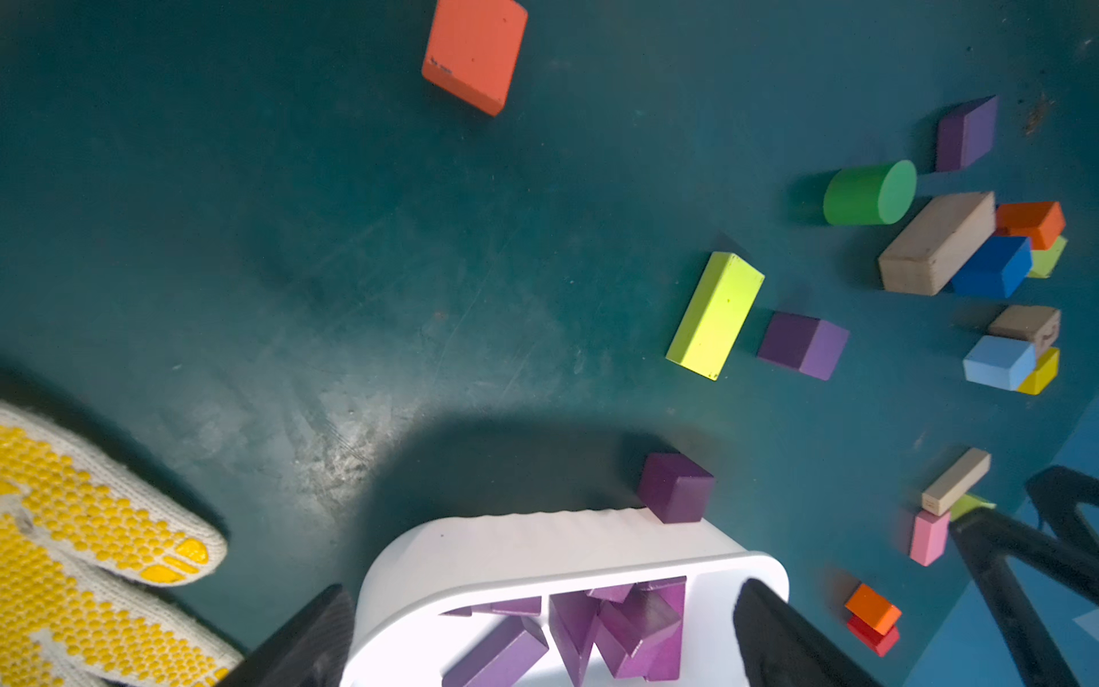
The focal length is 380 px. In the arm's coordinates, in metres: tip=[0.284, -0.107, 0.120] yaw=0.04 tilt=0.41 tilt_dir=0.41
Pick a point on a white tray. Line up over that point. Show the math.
White tray: at (459, 561)
Where the gripper would land: (460, 414)
Offset right in the image ≈ -0.012 m
Offset up in the image ≈ -0.043 m
Image right, in the arm's axes = (cos(yaw), sin(yaw)) = (cos(0.04), sin(0.04)) = (0.999, 0.040)
Image up, in the arm's axes = (-sin(yaw), cos(yaw)) = (-0.040, 0.999)
Move = offset right * image right + offset up * image up = -0.012 * (0.999, 0.040) + (-0.043) * (-0.040, 0.999) = (-0.010, -0.043) m
Goal = tip + move = (0.284, -0.107) + (-0.010, -0.043) = (0.274, -0.150) m
Length of the move = sqrt((-0.010)^2 + (-0.043)^2) = 0.044 m
Lined up already (within 0.02 m)? 0.044 >= 0.02, so no
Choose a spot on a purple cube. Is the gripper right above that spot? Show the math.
Purple cube: at (803, 342)
Where the gripper would land: (460, 414)
Offset right in the image ≈ 0.191 m
Offset up in the image ≈ 0.022 m
Image right, in the arm's axes = (cos(yaw), sin(yaw)) = (cos(0.04), sin(0.04)) = (0.999, 0.040)
Image up, in the arm's axes = (-sin(yaw), cos(yaw)) = (-0.040, 0.999)
Move = offset right * image right + offset up * image up = 0.191 * (0.999, 0.040) + 0.022 * (-0.040, 0.999) = (0.190, 0.030) m
Goal = tip + move = (0.284, -0.107) + (0.190, 0.030) = (0.474, -0.077) m
Length of the move = sqrt(0.190^2 + 0.030^2) = 0.192 m
Lined up (within 0.02 m)? 0.192 >= 0.02, so no
